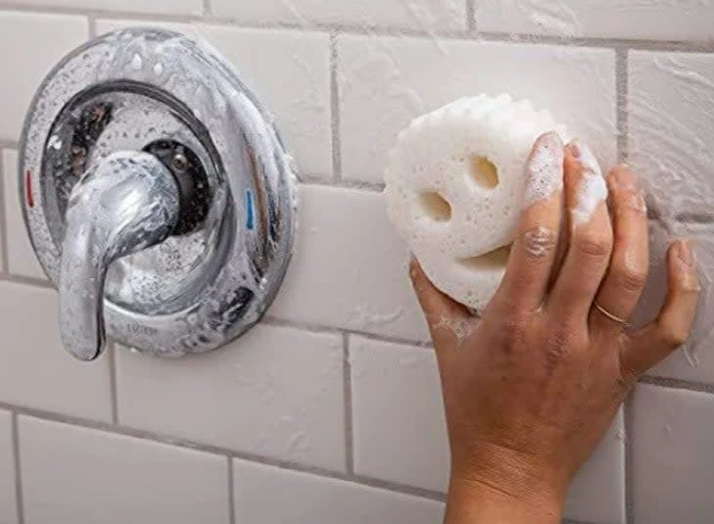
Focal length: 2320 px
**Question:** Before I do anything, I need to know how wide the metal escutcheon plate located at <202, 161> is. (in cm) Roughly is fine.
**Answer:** 18 cm

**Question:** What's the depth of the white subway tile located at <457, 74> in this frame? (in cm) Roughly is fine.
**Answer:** 119 cm

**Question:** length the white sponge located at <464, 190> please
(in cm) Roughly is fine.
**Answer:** 10 cm

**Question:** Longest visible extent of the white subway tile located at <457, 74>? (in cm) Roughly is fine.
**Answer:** 14 cm

